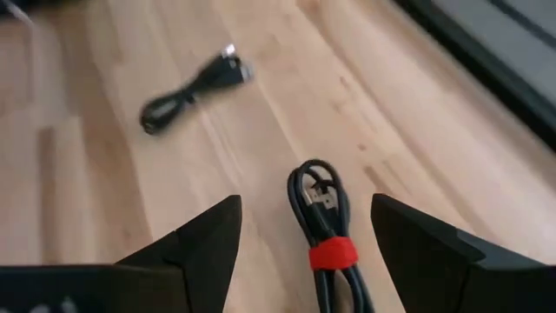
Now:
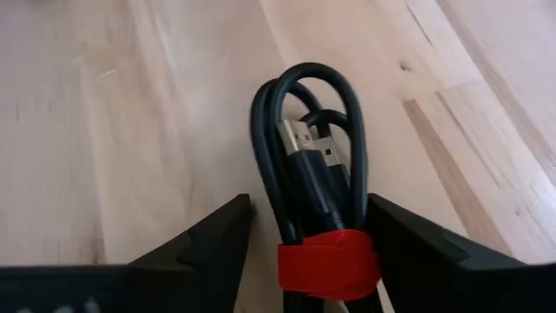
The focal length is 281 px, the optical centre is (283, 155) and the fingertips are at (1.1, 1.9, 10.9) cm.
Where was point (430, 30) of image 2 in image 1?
[375, 124]
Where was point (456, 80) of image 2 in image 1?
[393, 151]
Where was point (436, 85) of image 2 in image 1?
[381, 156]
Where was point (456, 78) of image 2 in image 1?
[392, 150]
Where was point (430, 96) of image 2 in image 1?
[379, 163]
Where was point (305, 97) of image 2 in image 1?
[310, 176]
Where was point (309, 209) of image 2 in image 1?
[320, 229]
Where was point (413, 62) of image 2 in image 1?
[366, 144]
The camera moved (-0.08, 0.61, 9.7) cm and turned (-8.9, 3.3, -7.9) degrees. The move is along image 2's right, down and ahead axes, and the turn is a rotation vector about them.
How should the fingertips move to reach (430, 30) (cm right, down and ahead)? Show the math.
Match in image 1: (375, 124)
Lens distortion: small
Without the rotation = (375, 124) rotated by (8.9, -3.3, 7.9) degrees = (366, 92)
Disparity in x = 366 - 430 = -64 px
Pixels from centre = 366 - 283 = 83 px
Depth = (focal length · move right - pixels from centre · move ahead) / disparity = (281 · (-0.08) - 83 · 9.7) / (-64) = (-22.48 - 805.1) / (-64) = -827.58 / (-64) = 12.9 cm
Right of the camera = (x - centre x) · depth / focal length = (430 - 283) · 12.9 / 281 = 6.7 cm
Down from the camera = (y - centre y) · depth / focal length = (30 - 155) · 12.9 / 281 = -5.7 cm
From the fingertips = (right, down, depth) - fingertips = (6.7, -5.7, 12.9) - (1.1, 1.9, 10.9) = (5.6, -7.6, 2.0) cm
Between the fingers? no
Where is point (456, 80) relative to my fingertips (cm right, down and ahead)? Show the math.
Match in image 1: (393, 151)
Lens distortion: small
Without the rotation = (393, 151) rotated by (8.9, -3.3, 7.9) degrees = (378, 122)
Disparity in x = 378 - 456 = -78 px
Pixels from centre = 378 - 283 = 95 px
Depth = (focal length · move right - pixels from centre · move ahead) / disparity = (281 · (-0.08) - 95 · 9.7) / (-78) = (-22.48 - 921.5) / (-78) = -943.98 / (-78) = 12.1 cm
Right of the camera ≈ 7.6 cm
Down from the camera ≈ -3.3 cm
From the fingertips = (right, down, depth) - fingertips = (7.6, -3.3, 12.1) - (1.1, 1.9, 10.9) = (6.5, -5.2, 1.2) cm
Between the fingers? no
